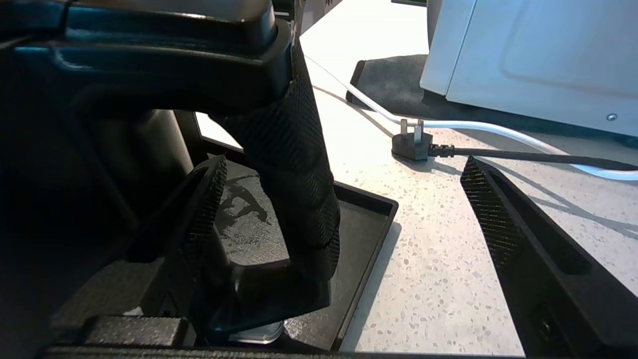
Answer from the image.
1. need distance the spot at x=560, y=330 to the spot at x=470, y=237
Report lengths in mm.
About 205 millimeters.
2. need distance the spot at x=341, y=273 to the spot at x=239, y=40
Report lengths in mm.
About 192 millimeters.
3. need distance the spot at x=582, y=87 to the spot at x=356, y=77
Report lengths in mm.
About 228 millimeters.
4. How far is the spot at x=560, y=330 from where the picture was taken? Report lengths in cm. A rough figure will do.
About 7 centimeters.
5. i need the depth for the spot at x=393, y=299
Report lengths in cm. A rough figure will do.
About 22 centimeters.
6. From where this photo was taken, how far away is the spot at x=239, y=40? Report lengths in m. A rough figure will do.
About 0.07 meters.
